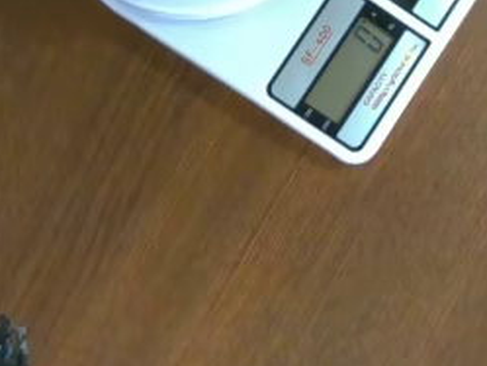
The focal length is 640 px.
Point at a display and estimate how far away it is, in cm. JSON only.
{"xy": [364, 47], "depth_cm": 31.6}
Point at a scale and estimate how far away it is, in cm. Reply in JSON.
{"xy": [317, 26], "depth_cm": 31.5}
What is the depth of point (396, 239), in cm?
32.4
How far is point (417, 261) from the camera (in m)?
0.323
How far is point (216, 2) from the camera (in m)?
0.301
